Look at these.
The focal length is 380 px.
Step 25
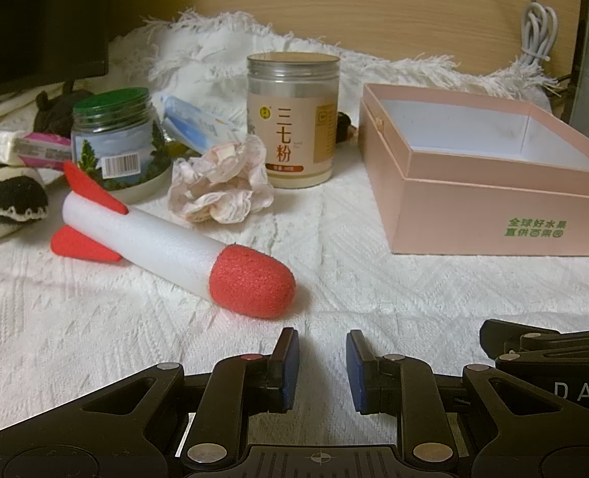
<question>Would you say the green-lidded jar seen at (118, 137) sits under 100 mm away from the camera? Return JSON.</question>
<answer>{"estimate": false}</answer>
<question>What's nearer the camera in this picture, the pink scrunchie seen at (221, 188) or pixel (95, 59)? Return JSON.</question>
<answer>{"estimate": "pink scrunchie seen at (221, 188)"}</answer>
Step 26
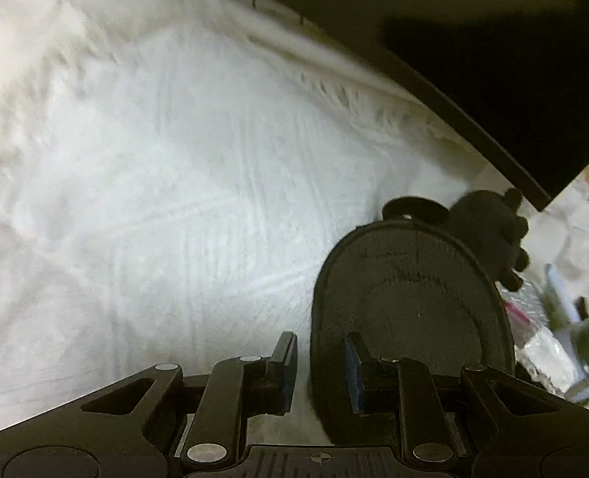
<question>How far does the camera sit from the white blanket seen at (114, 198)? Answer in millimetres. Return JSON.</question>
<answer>{"estimate_mm": 163}</answer>
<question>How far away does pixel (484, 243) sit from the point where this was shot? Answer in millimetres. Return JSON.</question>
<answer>{"estimate_mm": 254}</answer>
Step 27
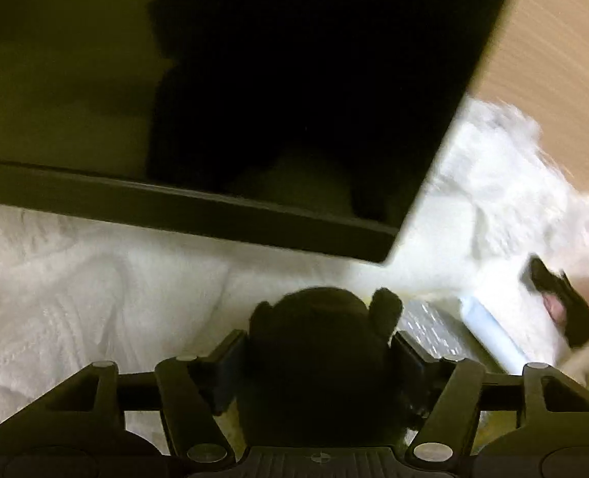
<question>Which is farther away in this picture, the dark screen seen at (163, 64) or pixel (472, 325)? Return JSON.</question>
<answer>{"estimate": "pixel (472, 325)"}</answer>
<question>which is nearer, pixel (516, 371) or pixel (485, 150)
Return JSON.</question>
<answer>{"estimate": "pixel (516, 371)"}</answer>
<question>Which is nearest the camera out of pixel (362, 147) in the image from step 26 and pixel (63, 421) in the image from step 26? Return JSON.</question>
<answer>{"estimate": "pixel (63, 421) in the image from step 26"}</answer>
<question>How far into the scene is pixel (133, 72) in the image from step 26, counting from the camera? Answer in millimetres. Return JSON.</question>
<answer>{"estimate_mm": 194}</answer>
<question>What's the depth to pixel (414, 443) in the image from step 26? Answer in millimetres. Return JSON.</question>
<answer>{"estimate_mm": 61}</answer>
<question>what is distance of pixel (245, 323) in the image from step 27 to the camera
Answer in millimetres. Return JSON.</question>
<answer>{"estimate_mm": 202}</answer>
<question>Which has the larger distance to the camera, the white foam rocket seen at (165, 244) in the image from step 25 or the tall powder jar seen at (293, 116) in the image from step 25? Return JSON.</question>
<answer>{"estimate": "tall powder jar"}</answer>
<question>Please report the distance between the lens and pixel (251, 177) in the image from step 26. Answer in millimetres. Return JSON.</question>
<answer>{"estimate_mm": 195}</answer>
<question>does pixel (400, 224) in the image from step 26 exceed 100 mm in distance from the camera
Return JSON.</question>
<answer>{"estimate": true}</answer>
